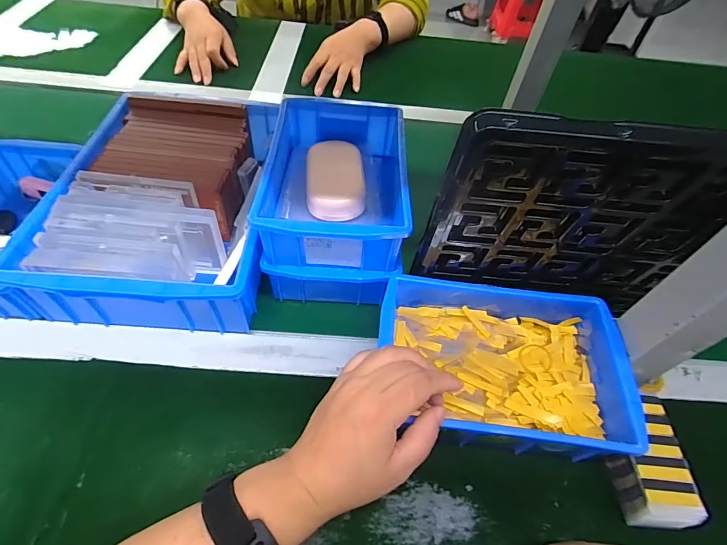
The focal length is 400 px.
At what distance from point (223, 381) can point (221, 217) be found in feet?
0.56

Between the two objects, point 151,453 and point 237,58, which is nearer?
point 151,453

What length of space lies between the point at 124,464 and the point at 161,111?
37.7 cm

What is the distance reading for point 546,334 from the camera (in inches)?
14.57

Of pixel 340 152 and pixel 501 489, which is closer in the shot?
pixel 501 489

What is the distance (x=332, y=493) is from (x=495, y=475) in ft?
0.50

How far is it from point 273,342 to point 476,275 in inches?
7.89

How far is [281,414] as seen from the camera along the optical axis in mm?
342

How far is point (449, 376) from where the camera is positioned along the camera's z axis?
0.896ft

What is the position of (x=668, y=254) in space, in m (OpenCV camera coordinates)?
(0.238, -0.014, 0.311)

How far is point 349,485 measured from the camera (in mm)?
245

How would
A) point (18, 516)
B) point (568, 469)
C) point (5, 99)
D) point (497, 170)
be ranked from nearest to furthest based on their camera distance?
1. point (497, 170)
2. point (18, 516)
3. point (568, 469)
4. point (5, 99)

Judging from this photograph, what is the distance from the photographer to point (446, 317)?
1.218 ft

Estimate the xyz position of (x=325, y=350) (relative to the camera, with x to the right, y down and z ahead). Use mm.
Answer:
(-36, 75, 379)

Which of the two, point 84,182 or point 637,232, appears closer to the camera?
point 637,232

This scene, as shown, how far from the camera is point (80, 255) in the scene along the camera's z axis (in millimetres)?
357

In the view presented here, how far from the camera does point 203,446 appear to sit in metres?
0.32

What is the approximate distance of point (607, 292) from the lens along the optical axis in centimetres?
37.0

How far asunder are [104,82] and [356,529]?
0.72 metres

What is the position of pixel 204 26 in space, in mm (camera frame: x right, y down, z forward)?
(-267, -414, 668)

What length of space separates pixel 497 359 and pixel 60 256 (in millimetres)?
397

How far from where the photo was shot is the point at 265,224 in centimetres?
31.6

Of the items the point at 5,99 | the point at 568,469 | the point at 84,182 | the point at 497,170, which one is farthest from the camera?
the point at 5,99
